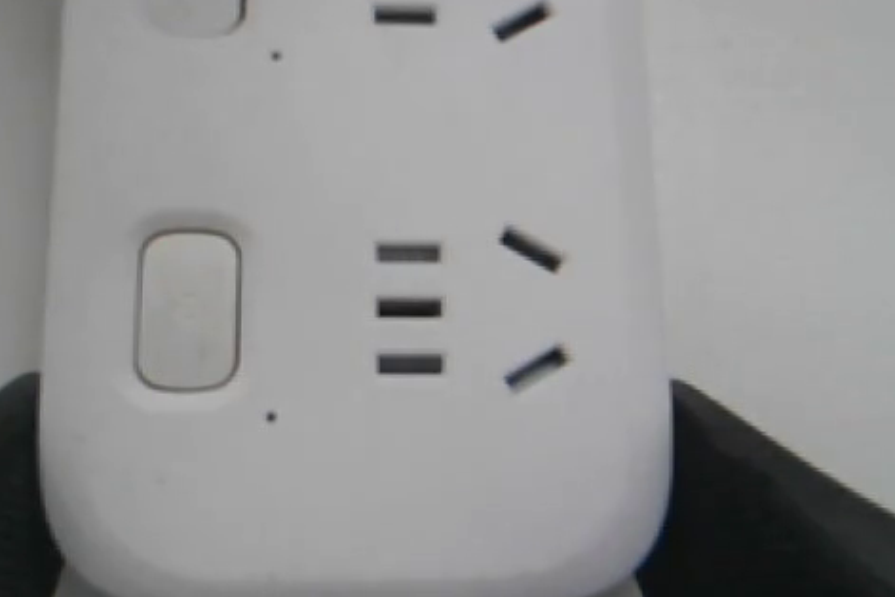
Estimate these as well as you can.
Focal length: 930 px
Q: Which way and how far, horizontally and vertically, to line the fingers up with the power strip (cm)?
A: 0.1 to the left, 4.1 up
